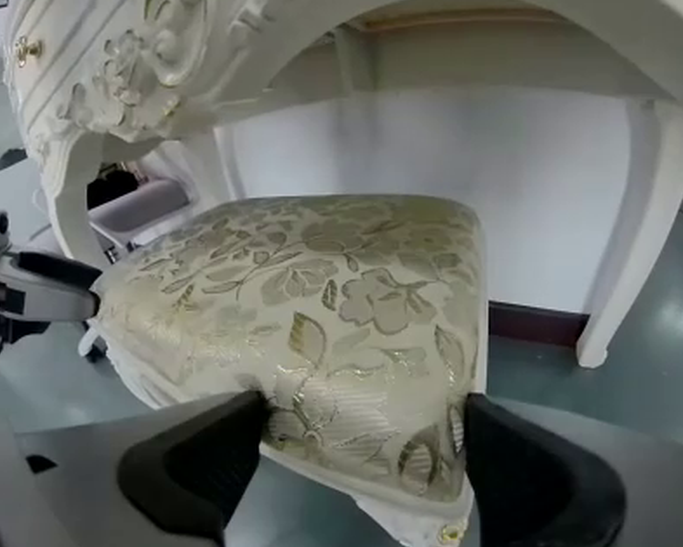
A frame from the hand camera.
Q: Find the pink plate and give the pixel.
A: can't see any pink plate
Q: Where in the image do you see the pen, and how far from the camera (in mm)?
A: not found
